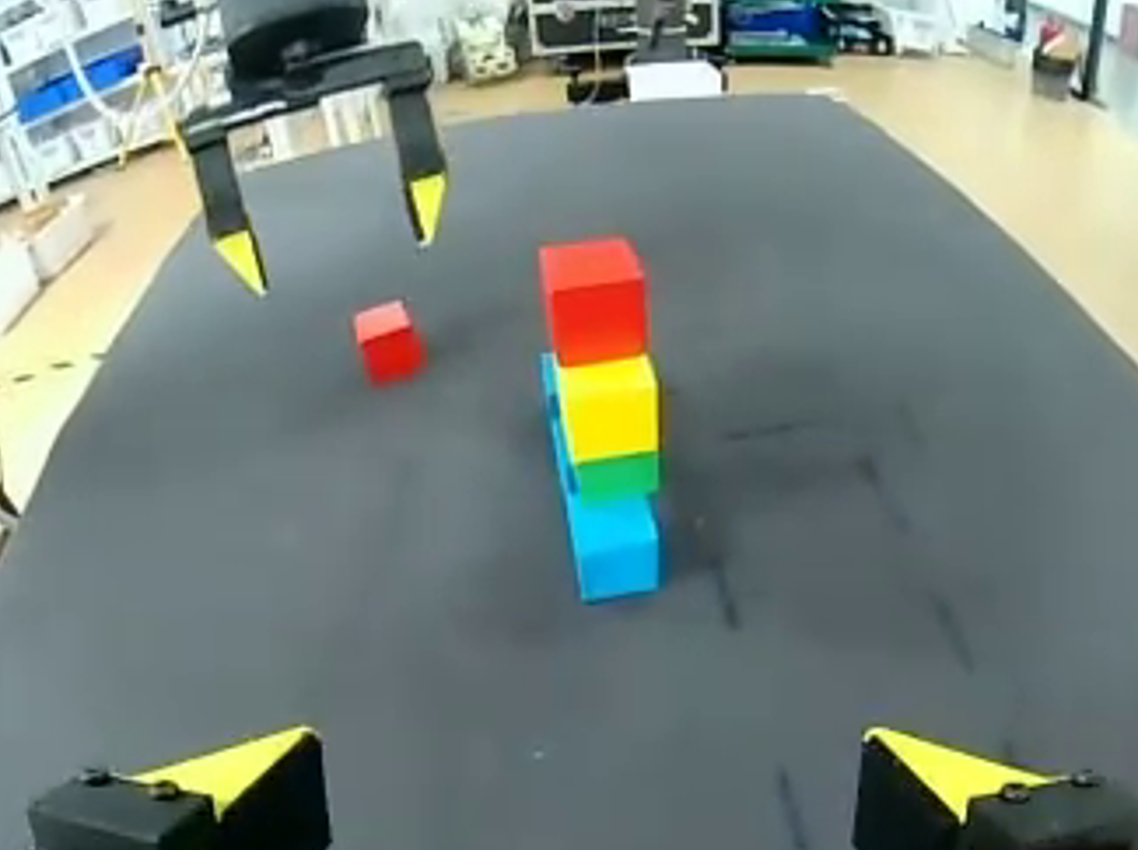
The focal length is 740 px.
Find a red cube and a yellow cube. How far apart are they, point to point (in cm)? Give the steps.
Red cube: at (590, 281), depth ≈ 22.0 cm
Yellow cube: at (607, 400), depth ≈ 23.4 cm
Difference in the image plane ≈ 3.6 cm
Depth difference = 23.4 − 22.0 = 1.4 cm
Straight-line distance = √(difference in the image plane² + depth difference²) = √(3.6² + 1.4²) = 3.9 cm
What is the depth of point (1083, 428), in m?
0.334
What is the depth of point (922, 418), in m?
0.346
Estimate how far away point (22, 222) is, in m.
2.360
